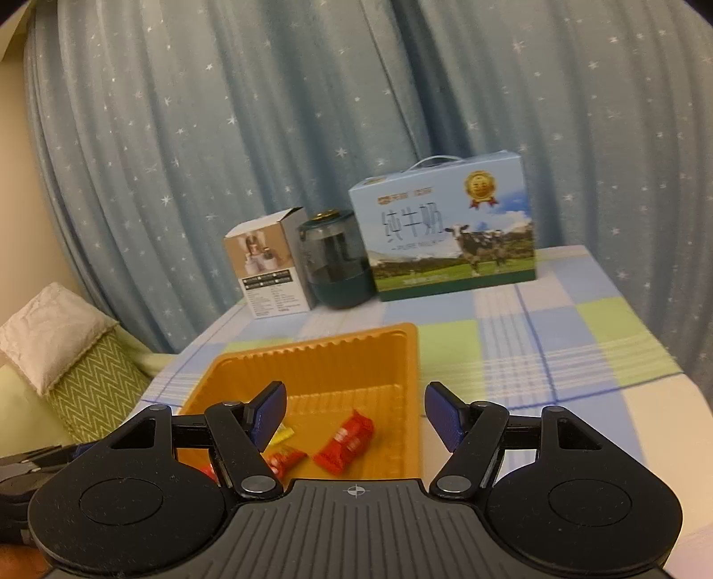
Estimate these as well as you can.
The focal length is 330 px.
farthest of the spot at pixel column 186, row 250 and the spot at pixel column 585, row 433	the spot at pixel column 186, row 250
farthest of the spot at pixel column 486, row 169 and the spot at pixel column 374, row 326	the spot at pixel column 374, row 326
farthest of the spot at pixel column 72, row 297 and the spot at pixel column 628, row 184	the spot at pixel column 72, row 297
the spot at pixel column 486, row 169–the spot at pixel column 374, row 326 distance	11.6 inches
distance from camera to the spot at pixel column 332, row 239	21.7 inches
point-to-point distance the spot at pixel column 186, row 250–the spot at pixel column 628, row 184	46.4 inches
